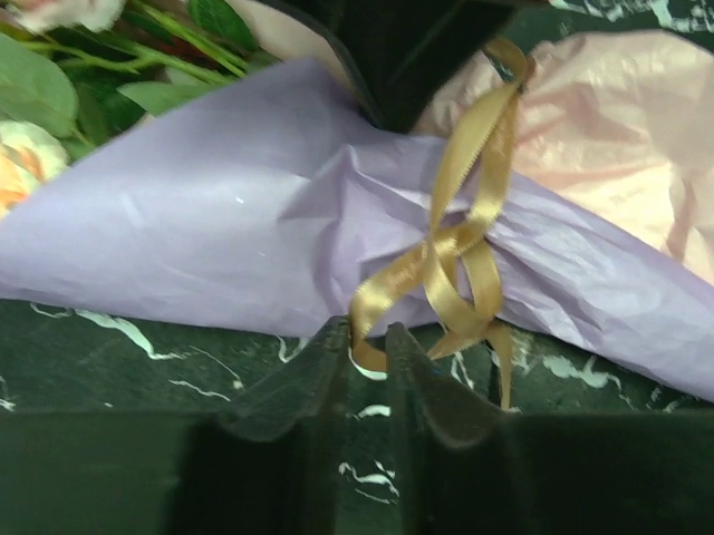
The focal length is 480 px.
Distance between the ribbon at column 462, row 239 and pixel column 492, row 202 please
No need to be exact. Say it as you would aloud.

Fifteen millimetres.

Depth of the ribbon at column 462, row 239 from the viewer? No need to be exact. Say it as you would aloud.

One hundred fifty-four millimetres.

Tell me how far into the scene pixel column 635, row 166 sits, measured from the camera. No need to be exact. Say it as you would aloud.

One hundred sixty-one millimetres.

